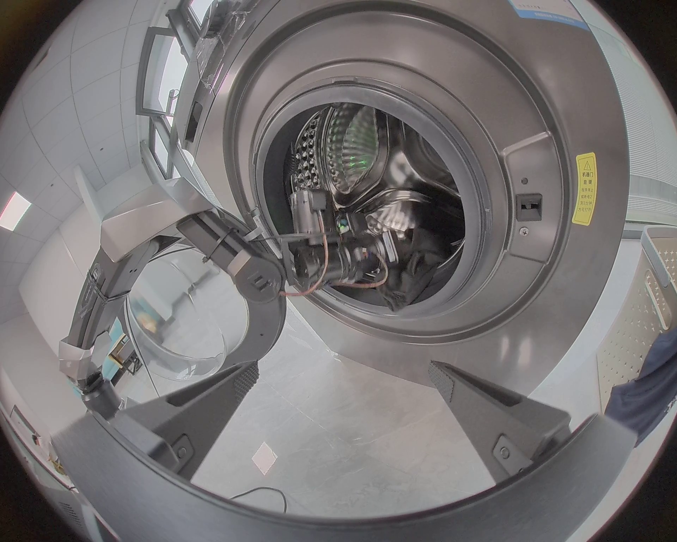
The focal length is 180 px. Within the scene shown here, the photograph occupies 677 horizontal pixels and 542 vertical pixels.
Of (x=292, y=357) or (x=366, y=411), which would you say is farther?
(x=292, y=357)

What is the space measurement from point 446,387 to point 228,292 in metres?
0.38

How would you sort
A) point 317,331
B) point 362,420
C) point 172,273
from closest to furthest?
1. point 172,273
2. point 362,420
3. point 317,331

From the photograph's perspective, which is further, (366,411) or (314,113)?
(366,411)

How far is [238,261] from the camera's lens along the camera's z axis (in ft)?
0.62

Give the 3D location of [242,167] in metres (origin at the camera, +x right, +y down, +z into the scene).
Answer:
(-0.154, -0.165, 0.250)

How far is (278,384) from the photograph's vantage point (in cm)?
62.5

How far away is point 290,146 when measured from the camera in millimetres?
231

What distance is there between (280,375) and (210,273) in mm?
551

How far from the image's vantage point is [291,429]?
456 millimetres

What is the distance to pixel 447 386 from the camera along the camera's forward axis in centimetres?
7.3

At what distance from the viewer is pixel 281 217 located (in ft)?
1.03

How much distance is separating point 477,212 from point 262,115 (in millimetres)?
251

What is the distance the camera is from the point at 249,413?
551 millimetres

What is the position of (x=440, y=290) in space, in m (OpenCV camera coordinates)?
(0.122, 0.024, 0.202)

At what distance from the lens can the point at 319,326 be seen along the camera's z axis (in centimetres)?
50.6

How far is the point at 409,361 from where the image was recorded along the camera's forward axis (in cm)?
35.6

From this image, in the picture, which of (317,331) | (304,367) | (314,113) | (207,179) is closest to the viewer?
(314,113)

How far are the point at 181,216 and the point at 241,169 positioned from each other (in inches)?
5.84

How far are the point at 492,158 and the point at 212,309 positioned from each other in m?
0.45

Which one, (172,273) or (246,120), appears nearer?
(246,120)

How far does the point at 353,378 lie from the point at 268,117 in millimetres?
653

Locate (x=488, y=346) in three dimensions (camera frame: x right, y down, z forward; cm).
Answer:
(21.1, 10.6, 20.2)
